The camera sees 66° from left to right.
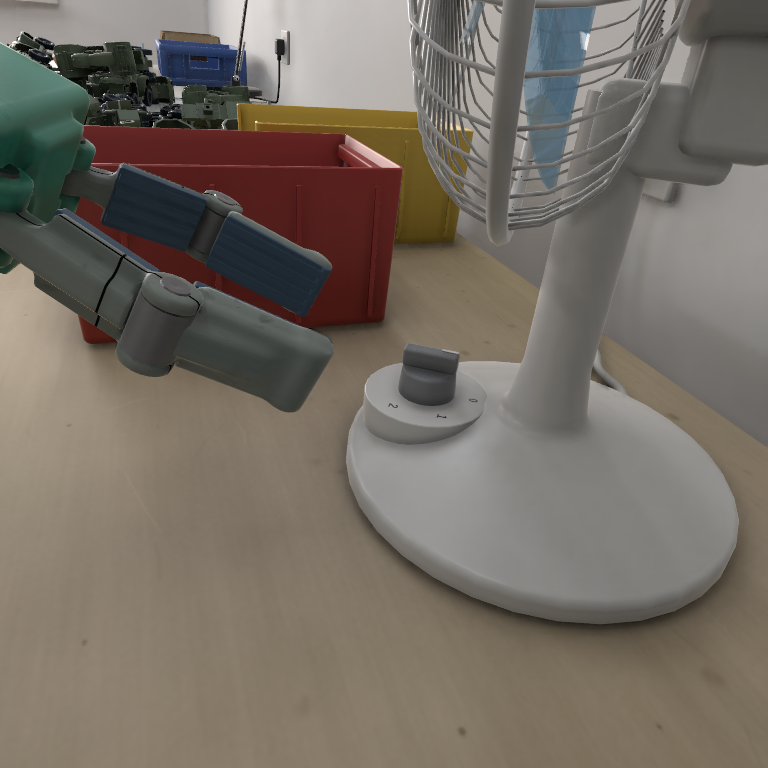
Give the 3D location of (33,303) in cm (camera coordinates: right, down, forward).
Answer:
(-28.1, -6.4, 47.3)

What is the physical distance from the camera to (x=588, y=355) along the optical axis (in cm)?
28.5

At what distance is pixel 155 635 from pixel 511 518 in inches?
6.14

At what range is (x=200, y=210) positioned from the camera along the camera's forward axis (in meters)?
0.212

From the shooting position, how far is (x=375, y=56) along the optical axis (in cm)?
106.2

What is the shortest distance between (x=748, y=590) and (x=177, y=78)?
2.202 metres

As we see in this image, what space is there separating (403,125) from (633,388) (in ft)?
1.616

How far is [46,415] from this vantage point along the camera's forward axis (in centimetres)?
34.7

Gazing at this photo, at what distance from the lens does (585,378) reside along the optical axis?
29.3 centimetres

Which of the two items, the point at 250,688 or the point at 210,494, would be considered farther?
the point at 210,494

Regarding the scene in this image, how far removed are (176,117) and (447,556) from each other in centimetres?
122.7

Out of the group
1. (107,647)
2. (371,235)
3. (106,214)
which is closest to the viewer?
(106,214)

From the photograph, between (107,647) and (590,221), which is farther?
(590,221)

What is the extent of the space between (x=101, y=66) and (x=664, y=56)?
1497mm

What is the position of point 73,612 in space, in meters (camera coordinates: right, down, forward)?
(-0.124, 0.091, 0.236)

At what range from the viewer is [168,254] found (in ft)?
1.330

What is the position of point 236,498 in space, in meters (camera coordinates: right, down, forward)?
(-0.075, 0.058, 0.299)

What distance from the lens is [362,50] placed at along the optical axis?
112.1 cm

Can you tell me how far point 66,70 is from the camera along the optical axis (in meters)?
1.321

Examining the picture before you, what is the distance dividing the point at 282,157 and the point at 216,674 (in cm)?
44.8

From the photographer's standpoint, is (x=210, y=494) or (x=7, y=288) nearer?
(x=210, y=494)

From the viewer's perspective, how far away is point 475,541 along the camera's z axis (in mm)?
261

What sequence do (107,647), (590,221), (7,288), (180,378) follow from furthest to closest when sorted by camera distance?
(7,288)
(180,378)
(590,221)
(107,647)
